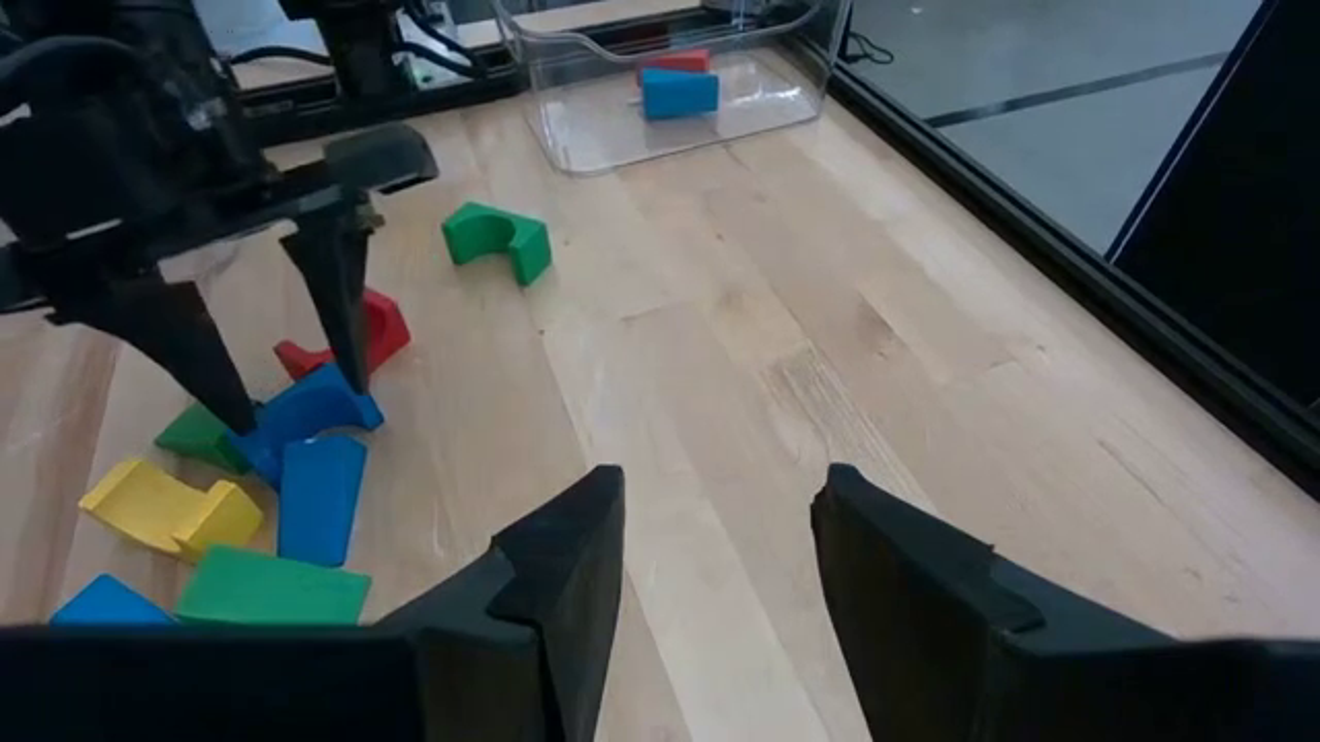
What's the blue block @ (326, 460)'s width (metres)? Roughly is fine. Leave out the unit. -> 0.03
